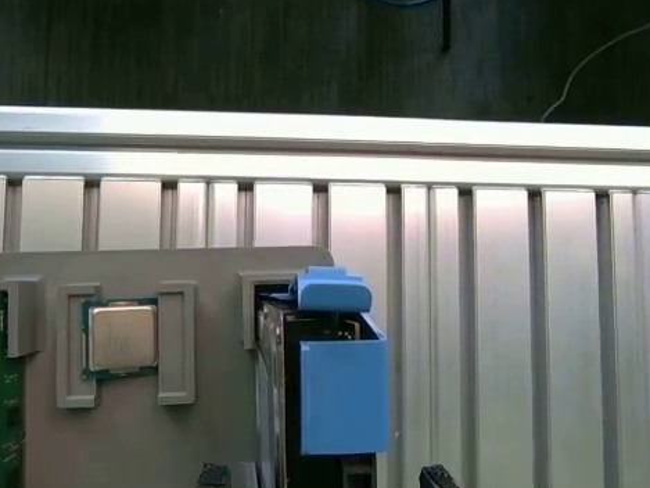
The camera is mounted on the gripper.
In this image, the depth of pixel 602,110 is roughly 121.4 cm.
The camera sees pixel 257,251 at a depth of 27.7 cm.
Comparing how far pixel 455,63 and pixel 431,454 are from the camera, the nearer is pixel 431,454.
distance from pixel 524,108 to pixel 431,454 is roughly 104.3 cm
Of pixel 15,284 and pixel 524,108, the one with the larger depth is pixel 524,108.
In this image, the depth of pixel 340,88 is roughly 112.0 cm.
The 3D distance between pixel 455,63 and pixel 257,251 comes to 101.8 cm.
